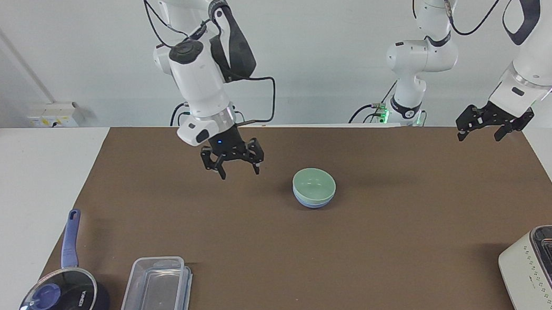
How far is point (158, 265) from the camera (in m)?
0.91
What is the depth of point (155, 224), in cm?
99.0
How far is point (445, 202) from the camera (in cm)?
105.4
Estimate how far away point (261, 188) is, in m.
1.08
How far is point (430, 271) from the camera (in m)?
0.92
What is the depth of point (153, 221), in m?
0.99
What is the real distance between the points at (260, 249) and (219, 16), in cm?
61.1
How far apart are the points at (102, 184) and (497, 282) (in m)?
1.25
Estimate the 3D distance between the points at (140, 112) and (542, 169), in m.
2.04
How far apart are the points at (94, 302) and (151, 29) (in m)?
1.31
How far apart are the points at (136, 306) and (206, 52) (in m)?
0.66
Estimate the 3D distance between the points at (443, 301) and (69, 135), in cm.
138.0
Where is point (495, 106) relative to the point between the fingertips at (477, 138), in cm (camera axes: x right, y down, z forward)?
-2.7, -4.5, -12.1
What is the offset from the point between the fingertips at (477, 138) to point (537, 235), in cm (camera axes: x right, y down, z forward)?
15.8, 23.7, 1.9
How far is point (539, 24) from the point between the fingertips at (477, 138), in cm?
28.7
